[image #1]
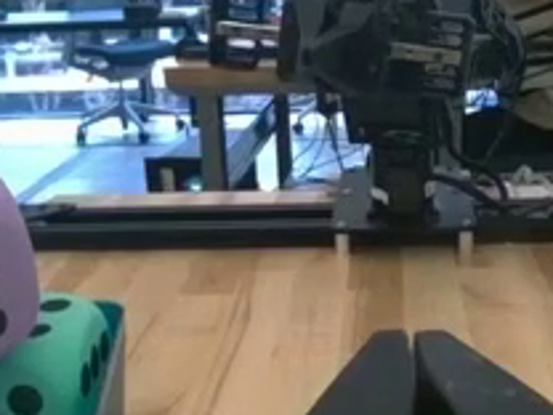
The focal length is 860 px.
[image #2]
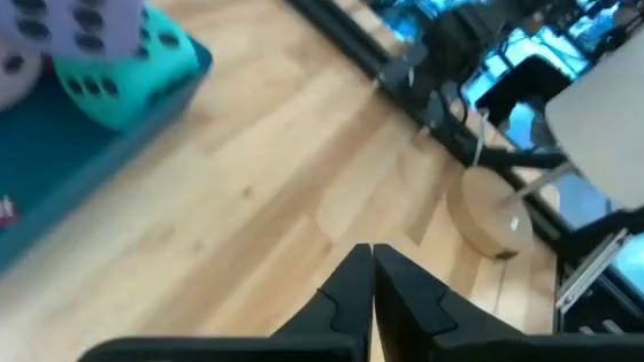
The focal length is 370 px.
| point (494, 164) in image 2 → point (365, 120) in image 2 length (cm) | 22.0 |
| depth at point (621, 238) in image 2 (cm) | 51.9 |
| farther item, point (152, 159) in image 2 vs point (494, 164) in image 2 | point (494, 164) in image 2 |
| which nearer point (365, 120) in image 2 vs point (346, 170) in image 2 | point (346, 170) in image 2 |
